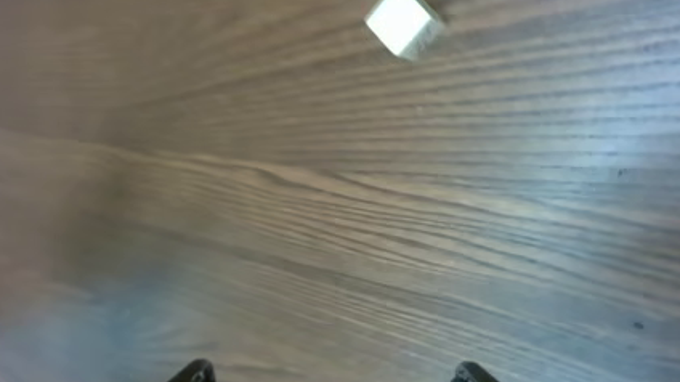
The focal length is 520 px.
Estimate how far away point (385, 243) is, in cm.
35.8
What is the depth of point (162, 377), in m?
0.511
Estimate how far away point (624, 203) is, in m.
0.275
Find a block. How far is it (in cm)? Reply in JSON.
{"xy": [404, 23], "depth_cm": 30.5}
